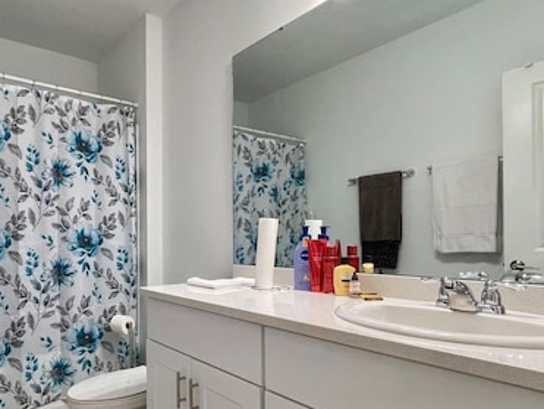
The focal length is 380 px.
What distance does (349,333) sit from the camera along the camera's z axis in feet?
2.65

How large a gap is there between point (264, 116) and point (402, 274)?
0.88 m

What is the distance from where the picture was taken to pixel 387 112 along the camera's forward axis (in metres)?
1.40

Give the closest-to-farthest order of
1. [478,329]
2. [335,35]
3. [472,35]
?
[478,329], [472,35], [335,35]

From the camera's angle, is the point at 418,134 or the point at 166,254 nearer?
the point at 418,134

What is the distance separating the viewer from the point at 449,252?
48.4 inches

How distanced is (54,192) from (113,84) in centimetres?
100

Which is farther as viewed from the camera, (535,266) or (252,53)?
(252,53)

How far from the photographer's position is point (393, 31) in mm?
1399

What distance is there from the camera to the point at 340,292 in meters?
1.34

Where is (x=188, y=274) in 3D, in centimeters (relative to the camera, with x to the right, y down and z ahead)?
(-47, 40, 205)

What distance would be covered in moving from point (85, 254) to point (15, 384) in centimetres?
75

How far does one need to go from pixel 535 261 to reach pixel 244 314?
0.74 metres

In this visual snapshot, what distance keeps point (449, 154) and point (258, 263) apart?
2.37 ft

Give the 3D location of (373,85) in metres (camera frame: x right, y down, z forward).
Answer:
(0.32, -0.39, 1.43)

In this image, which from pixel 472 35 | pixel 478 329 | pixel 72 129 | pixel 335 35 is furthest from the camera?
pixel 72 129

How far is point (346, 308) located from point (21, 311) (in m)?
1.63

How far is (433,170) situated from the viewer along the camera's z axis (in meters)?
1.28

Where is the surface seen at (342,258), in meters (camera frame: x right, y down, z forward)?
(0.24, 0.21, 1.45)

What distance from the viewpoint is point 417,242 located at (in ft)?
4.25

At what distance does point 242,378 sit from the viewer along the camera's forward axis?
3.38ft

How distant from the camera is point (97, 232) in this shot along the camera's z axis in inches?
80.5

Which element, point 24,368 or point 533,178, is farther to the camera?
point 24,368
